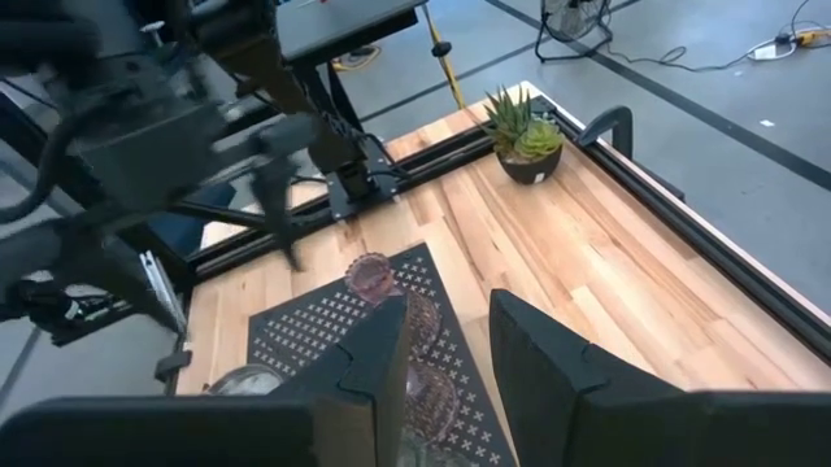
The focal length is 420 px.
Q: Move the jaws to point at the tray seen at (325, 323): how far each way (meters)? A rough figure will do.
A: left 0.10, down 0.18
